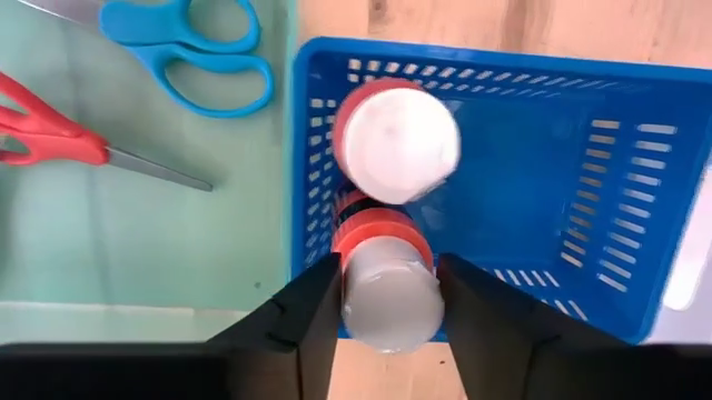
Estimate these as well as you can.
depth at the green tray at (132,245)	191 mm
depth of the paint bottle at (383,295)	92 mm
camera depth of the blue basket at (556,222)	196 mm
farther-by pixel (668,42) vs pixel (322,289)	95 mm
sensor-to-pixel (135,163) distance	173 mm
